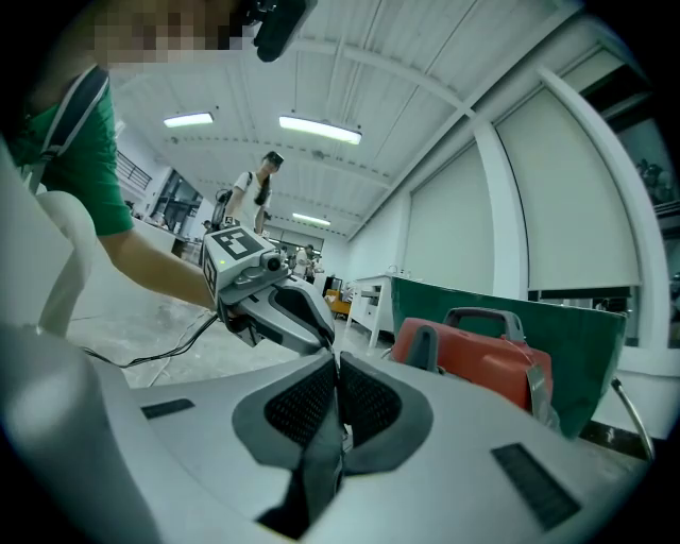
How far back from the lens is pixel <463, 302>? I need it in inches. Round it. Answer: 19
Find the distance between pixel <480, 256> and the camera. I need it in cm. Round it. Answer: 118
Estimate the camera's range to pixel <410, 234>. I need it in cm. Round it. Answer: 246
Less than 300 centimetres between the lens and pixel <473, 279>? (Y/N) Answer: Y.
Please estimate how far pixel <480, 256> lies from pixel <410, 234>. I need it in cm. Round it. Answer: 137
